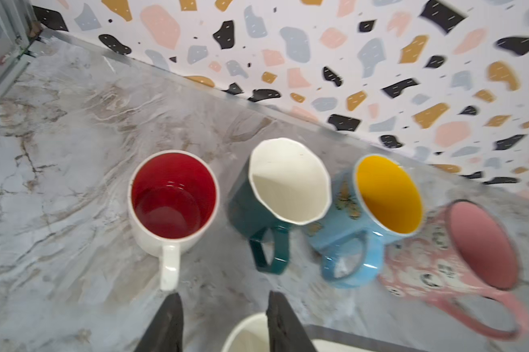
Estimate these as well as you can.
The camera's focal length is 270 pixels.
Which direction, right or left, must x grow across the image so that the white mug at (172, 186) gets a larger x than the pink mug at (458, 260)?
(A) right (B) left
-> B
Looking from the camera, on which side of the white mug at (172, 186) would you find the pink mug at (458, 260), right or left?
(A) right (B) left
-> A
